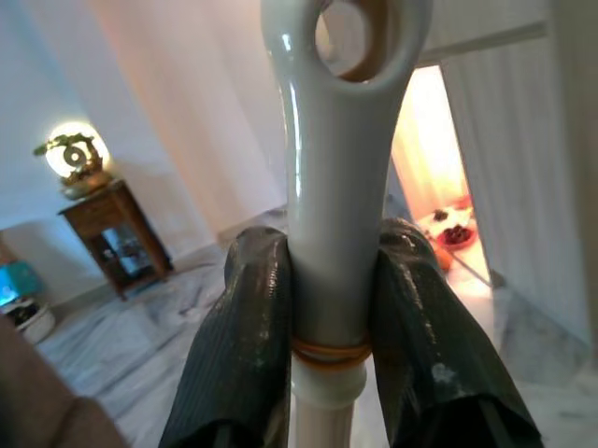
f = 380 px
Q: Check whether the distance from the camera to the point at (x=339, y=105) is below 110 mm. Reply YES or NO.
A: YES
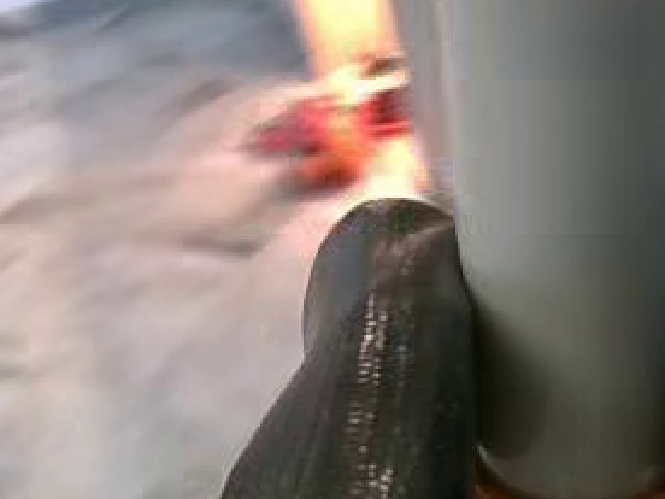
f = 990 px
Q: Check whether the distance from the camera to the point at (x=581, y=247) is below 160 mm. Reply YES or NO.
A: YES
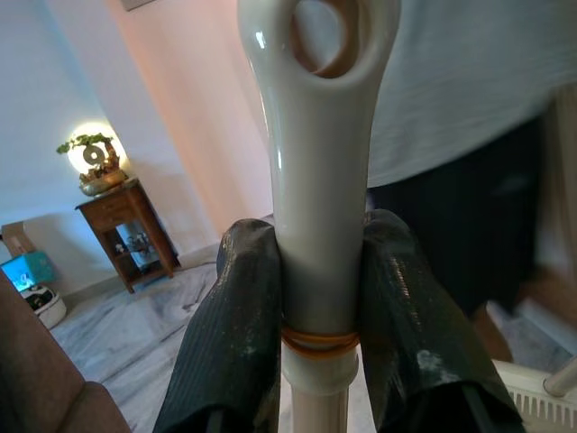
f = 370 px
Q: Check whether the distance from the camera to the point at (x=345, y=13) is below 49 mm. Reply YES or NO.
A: NO
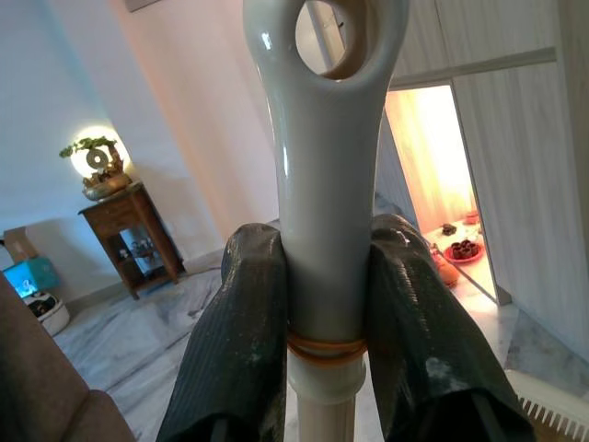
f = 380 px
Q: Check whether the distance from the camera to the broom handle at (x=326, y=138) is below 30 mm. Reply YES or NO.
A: NO
